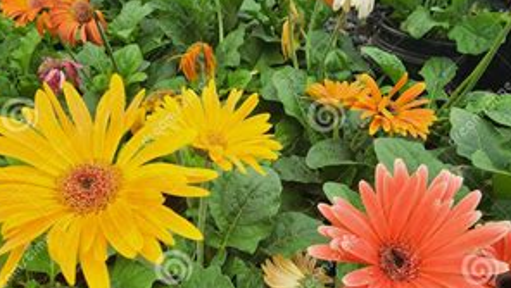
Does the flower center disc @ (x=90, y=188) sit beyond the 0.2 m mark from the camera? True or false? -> true
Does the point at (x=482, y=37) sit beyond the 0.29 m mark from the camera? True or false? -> true
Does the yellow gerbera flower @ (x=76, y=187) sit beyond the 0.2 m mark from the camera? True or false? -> true
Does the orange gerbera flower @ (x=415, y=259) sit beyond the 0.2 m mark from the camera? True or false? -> true
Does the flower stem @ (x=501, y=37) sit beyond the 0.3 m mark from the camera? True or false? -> true
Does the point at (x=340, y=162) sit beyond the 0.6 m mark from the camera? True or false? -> false
